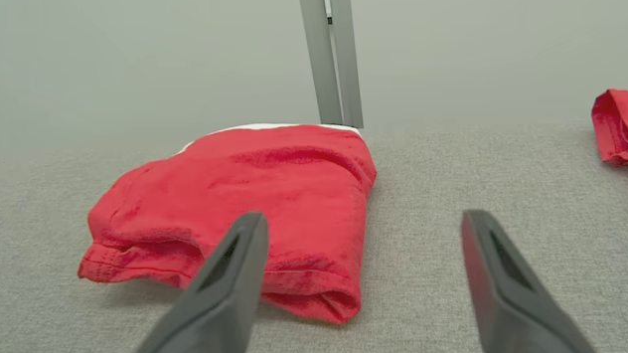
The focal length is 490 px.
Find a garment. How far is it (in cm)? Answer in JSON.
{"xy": [291, 171], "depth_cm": 32.8}
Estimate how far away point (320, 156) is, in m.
0.343
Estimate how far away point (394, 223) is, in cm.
33.2
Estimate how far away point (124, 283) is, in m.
0.312
